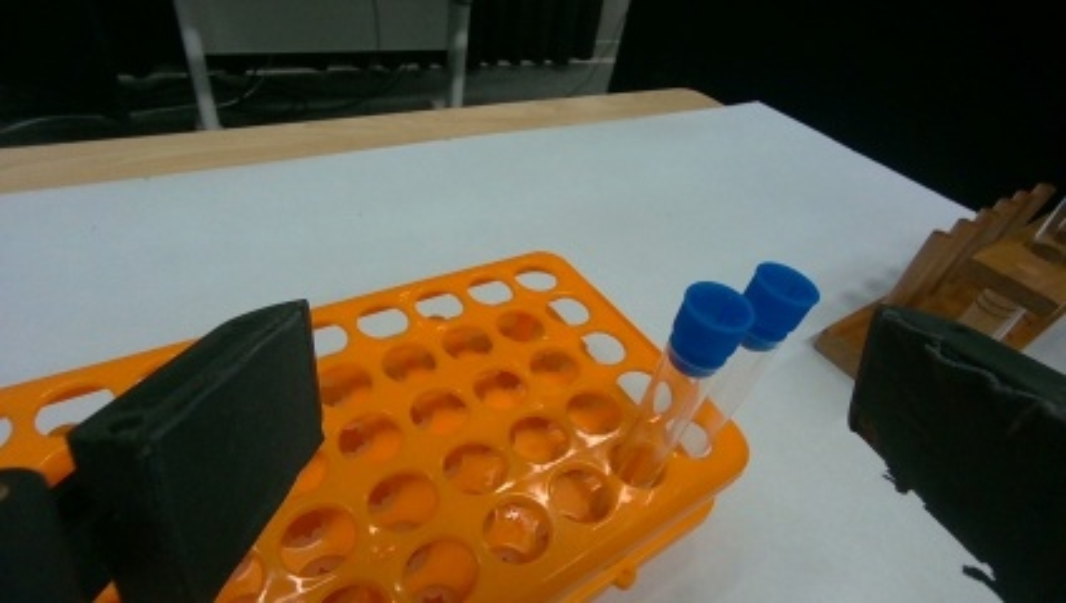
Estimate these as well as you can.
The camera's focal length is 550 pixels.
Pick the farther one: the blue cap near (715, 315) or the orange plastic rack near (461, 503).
The orange plastic rack

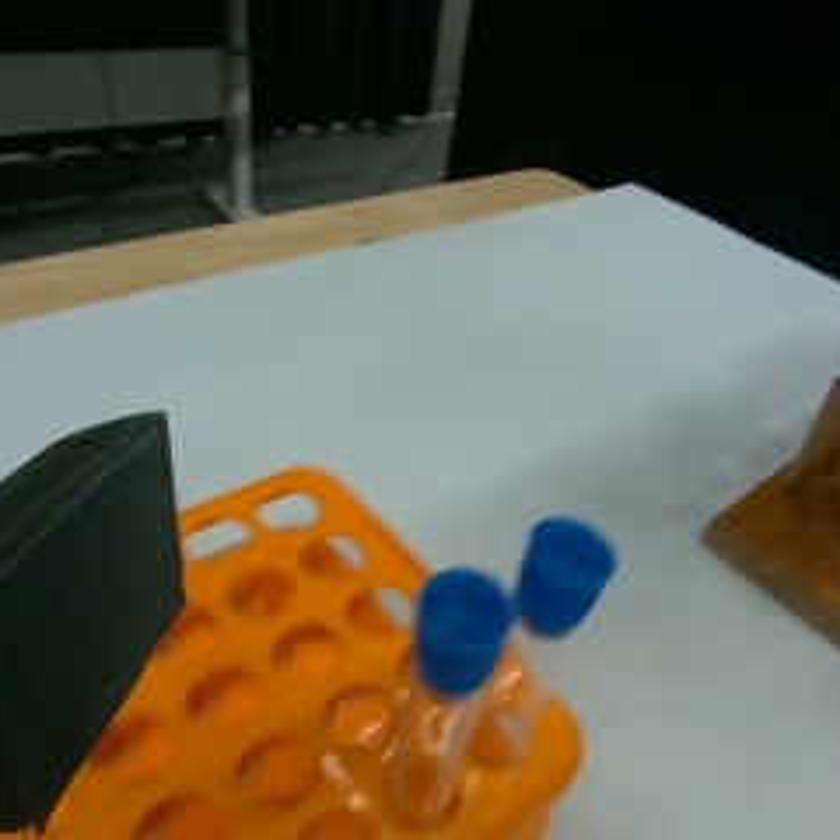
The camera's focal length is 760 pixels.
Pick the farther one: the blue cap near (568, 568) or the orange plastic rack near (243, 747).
The orange plastic rack

